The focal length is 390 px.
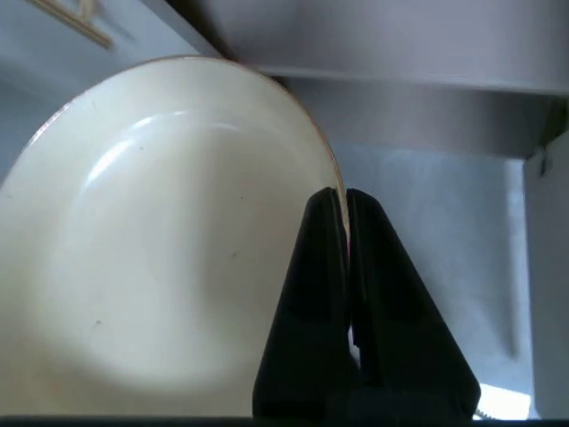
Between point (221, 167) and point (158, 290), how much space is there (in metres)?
0.06

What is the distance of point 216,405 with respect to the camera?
0.14 meters

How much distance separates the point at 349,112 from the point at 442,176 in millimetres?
236

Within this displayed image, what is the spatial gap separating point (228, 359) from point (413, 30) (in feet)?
1.33

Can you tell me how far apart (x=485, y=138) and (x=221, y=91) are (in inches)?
24.02

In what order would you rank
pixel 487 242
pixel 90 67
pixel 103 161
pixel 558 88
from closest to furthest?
1. pixel 103 161
2. pixel 558 88
3. pixel 90 67
4. pixel 487 242

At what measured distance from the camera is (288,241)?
0.15 meters

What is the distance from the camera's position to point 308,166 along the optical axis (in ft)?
0.46

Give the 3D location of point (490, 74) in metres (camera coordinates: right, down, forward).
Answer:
(0.214, -0.145, 0.380)

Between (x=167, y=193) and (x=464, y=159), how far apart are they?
0.72 metres

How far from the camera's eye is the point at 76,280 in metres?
0.17

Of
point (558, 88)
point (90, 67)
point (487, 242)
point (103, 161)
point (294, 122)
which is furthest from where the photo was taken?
point (487, 242)

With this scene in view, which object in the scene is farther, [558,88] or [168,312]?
[558,88]

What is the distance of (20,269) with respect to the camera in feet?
0.52

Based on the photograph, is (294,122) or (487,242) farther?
(487,242)

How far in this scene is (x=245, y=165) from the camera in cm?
15.7

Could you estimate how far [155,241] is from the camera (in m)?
0.17

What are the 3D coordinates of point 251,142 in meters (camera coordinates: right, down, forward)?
(-0.012, -0.028, 0.156)

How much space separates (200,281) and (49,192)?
2.89 inches

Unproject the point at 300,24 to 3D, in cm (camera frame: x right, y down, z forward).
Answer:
(2.1, -22.7, 45.9)

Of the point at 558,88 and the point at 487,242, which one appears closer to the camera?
the point at 558,88

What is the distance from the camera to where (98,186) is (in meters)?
0.17

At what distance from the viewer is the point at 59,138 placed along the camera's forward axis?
163 millimetres
